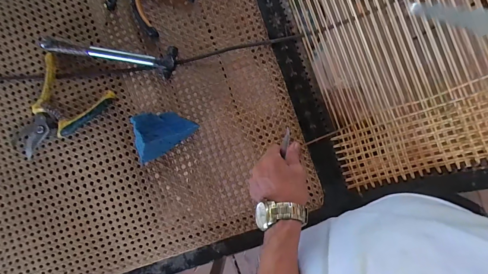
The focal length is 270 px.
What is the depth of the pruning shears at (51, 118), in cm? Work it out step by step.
Opposite edges: (12, 144), (116, 96)
Real span parallel to the image plane ≈ 20.4 cm
Span in the image = √((116 − 12)² + (144 − 96)²) = 115 px
Depth = focal length × real span / span in the image = 270 × 20.4 / 115 = 47.9 cm
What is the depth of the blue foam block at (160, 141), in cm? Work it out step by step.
Opposite edges: (133, 127), (199, 127)
Real span parallel to the image plane ≈ 11.2 cm
Span in the image = 199 − 133 = 66 px
Depth = focal length × real span / span in the image = 270 × 11.2 / 66 = 45.8 cm
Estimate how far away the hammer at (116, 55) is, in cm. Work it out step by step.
Opposite edges: (40, 46), (176, 56)
Real span parallel to the image plane ≈ 24.3 cm
Span in the image = √((176 − 40)² + (56 − 46)²) = 136 px
Depth = focal length × real span / span in the image = 270 × 24.3 / 136 = 48.2 cm
